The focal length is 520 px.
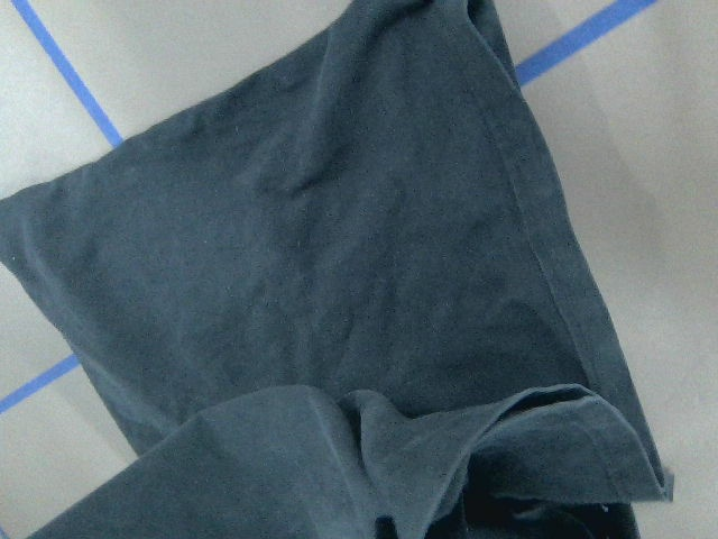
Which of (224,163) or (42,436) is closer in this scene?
(224,163)

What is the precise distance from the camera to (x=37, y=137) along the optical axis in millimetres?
323

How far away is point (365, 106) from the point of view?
25.4 cm

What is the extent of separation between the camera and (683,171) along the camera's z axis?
23.7cm

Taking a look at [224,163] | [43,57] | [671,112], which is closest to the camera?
[671,112]

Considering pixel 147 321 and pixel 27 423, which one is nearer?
pixel 147 321

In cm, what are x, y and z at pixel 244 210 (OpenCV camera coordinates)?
(-6.5, -3.2, 28.8)

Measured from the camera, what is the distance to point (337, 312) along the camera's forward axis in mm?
295

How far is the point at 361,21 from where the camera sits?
0.236 meters

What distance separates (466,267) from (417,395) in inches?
3.17

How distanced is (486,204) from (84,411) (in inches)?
13.28

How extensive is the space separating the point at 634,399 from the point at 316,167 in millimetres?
197

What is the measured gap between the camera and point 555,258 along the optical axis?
252mm

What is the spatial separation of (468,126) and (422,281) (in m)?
0.082

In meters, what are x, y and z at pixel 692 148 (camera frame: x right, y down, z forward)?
(0.150, -0.054, 0.234)

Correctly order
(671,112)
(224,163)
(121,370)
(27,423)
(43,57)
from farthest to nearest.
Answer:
(27,423), (121,370), (43,57), (224,163), (671,112)

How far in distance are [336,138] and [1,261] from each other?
24.3cm

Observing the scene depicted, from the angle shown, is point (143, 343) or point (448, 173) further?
point (143, 343)

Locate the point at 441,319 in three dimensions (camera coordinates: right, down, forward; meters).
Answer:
(0.044, 0.028, 0.279)

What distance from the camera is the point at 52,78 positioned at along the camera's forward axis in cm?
30.7

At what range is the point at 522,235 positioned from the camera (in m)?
0.255

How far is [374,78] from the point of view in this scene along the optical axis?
0.249m
